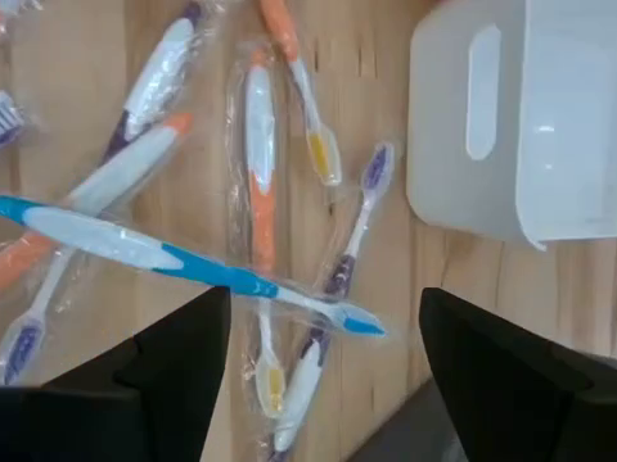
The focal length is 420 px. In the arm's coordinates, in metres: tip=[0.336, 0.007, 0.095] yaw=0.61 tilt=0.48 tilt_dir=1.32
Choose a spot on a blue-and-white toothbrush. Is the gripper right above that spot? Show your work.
Blue-and-white toothbrush: pixel (185, 262)
Going straight down, the gripper lands at: (229, 259)
Offset right in the image ≈ -0.025 m
Offset up in the image ≈ 0.003 m
Image right, in the arm's axes = (cos(yaw), sin(yaw)) = (cos(0.61), sin(0.61)) = (0.820, 0.573)
Image up, in the arm's axes = (-sin(yaw), cos(yaw)) = (-0.573, 0.820)
Move = offset right · image right + offset up · image up = -0.025 · (0.820, 0.573) + 0.003 · (-0.573, 0.820) = (-0.022, -0.012) m
Goal = tip + move = (0.336, 0.007) + (-0.022, -0.012) = (0.314, -0.005) m
Distance to move = √((-0.022)² + (-0.012)²) = 0.025 m
Lined up (within 0.02 m)? 0.025 ≥ 0.02, so no
